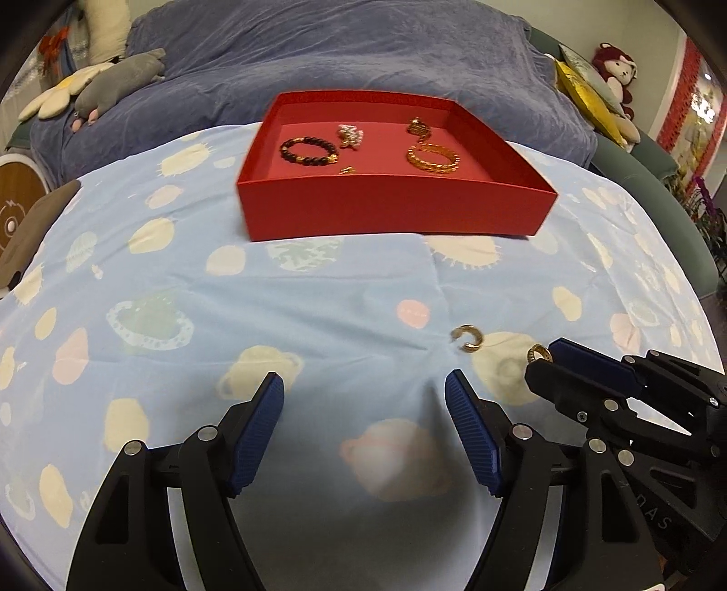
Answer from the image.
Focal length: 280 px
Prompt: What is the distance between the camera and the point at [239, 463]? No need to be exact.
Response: 7 centimetres, roughly.

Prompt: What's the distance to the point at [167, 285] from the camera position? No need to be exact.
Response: Estimated at 15 centimetres.

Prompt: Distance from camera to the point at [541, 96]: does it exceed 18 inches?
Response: yep

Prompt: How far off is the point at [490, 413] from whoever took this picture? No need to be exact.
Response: It's 8 centimetres away.

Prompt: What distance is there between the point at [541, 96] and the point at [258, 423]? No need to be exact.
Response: Roughly 136 centimetres.

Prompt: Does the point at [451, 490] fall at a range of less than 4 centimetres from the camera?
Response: nope

